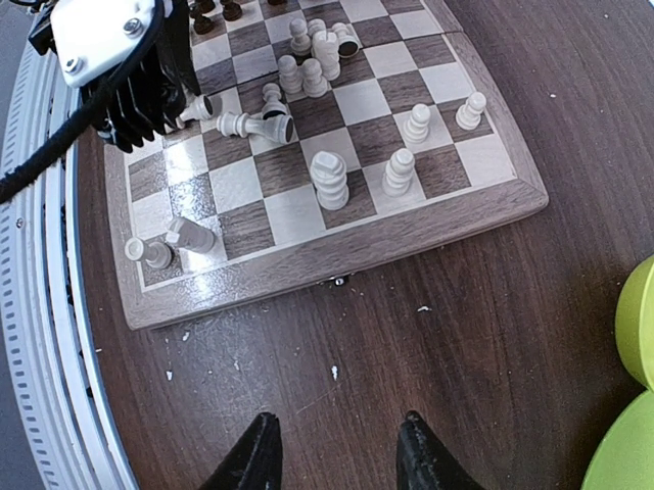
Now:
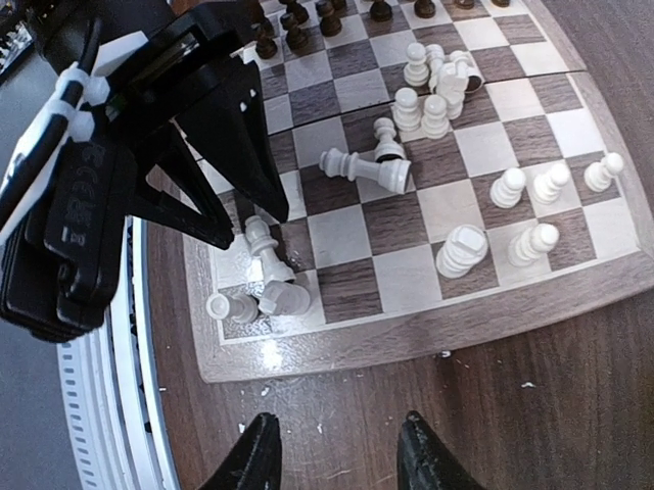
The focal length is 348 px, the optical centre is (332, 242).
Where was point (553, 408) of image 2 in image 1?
[453, 330]
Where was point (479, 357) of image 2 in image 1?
[372, 285]
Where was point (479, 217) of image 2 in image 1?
[355, 158]
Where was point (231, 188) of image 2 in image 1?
[146, 156]
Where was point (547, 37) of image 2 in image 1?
[425, 6]
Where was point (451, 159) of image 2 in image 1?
[330, 112]
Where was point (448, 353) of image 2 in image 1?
[341, 281]
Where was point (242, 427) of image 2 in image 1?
[170, 374]
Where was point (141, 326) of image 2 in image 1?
[76, 293]
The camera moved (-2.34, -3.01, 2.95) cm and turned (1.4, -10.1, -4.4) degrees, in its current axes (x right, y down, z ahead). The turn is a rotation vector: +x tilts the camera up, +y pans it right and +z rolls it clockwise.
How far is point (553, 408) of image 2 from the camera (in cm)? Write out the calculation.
Same point in image 1: (453, 330)
Lens distortion: too large to triangulate
Depth by eye ≈ 16.0 cm
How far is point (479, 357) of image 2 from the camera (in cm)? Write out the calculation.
Same point in image 1: (372, 285)
Lens distortion: too large to triangulate
Depth by eye ≈ 17.8 cm
